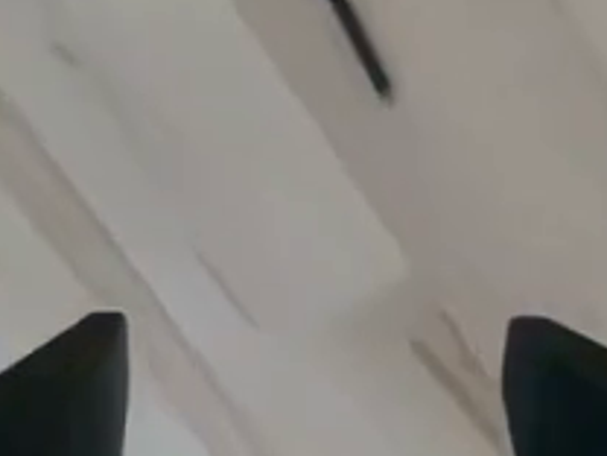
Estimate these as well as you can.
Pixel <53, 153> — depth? Its depth is about 364 mm.
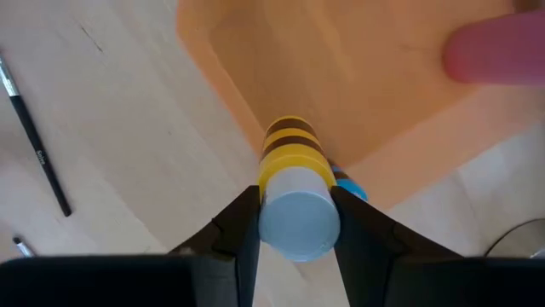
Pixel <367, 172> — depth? Its depth is about 267 mm.
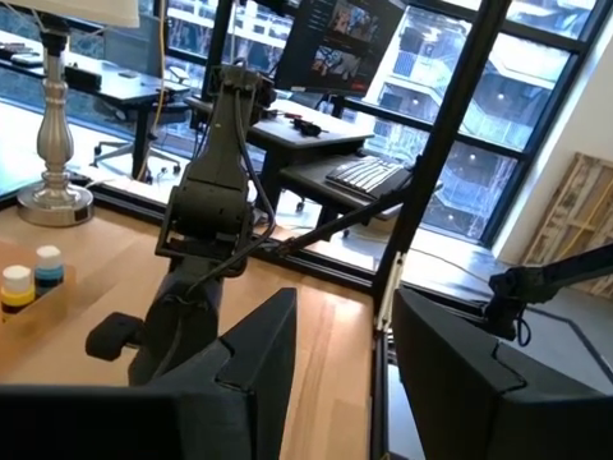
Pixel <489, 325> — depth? Its depth is about 825 mm.
